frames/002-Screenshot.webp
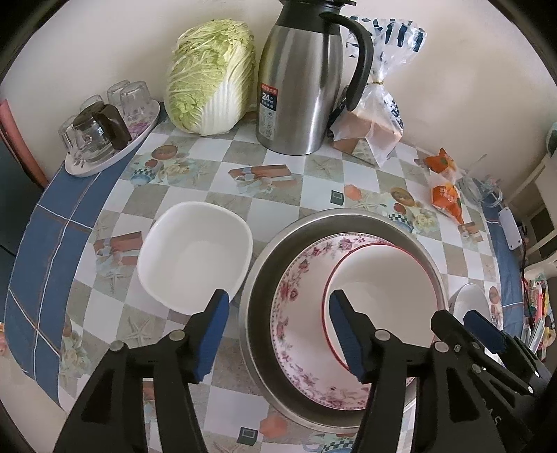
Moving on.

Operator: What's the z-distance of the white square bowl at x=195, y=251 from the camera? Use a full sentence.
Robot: The white square bowl at x=195, y=251 lies at roughly 24.8 cm from the camera.
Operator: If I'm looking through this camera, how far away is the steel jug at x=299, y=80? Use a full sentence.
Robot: Along the camera's viewing axis, the steel jug at x=299, y=80 is 23.1 cm out.
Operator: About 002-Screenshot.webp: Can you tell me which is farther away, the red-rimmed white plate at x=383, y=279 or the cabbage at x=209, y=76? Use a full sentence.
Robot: Comparing the cabbage at x=209, y=76 and the red-rimmed white plate at x=383, y=279, the more distant object is the cabbage.
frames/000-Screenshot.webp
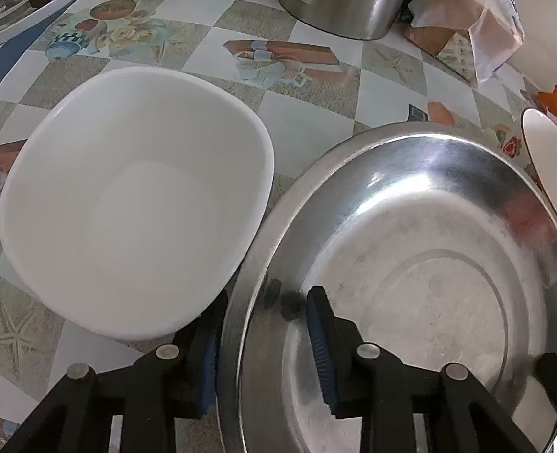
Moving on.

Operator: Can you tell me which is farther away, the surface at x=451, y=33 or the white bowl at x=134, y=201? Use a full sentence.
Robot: In terms of distance to the camera, between the surface at x=451, y=33 and the white bowl at x=134, y=201 the larger belongs to the surface at x=451, y=33.
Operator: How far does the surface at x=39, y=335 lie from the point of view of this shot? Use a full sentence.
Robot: The surface at x=39, y=335 is at a depth of 12.5 cm.
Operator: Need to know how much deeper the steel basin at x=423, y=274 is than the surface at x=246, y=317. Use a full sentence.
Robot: From the camera, the steel basin at x=423, y=274 is more distant than the surface at x=246, y=317 by 5.3 cm.
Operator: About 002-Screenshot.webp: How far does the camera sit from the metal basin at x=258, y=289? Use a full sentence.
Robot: The distance from the camera to the metal basin at x=258, y=289 is 18.5 cm.
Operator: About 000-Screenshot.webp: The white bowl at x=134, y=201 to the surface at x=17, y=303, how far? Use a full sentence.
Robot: As the crow flies, the white bowl at x=134, y=201 to the surface at x=17, y=303 is 10.3 cm.
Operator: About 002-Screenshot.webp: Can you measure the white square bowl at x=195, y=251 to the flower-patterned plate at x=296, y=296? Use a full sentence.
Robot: Measured point to point, the white square bowl at x=195, y=251 and the flower-patterned plate at x=296, y=296 are 13.3 cm apart.
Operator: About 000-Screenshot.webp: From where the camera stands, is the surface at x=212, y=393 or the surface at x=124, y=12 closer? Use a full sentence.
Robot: Checking the surface at x=212, y=393 against the surface at x=124, y=12, the one with less depth is the surface at x=212, y=393.
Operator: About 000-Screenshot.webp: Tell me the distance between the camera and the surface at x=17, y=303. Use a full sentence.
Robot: The depth of the surface at x=17, y=303 is 12.6 cm.
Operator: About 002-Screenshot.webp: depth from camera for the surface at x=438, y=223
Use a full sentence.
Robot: The surface at x=438, y=223 lies at roughly 31.4 cm from the camera.
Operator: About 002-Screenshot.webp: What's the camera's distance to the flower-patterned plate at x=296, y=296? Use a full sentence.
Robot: The image puts the flower-patterned plate at x=296, y=296 at a depth of 20.5 cm.
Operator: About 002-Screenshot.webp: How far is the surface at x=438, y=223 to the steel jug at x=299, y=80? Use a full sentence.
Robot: The distance of the surface at x=438, y=223 from the steel jug at x=299, y=80 is about 33.5 cm.
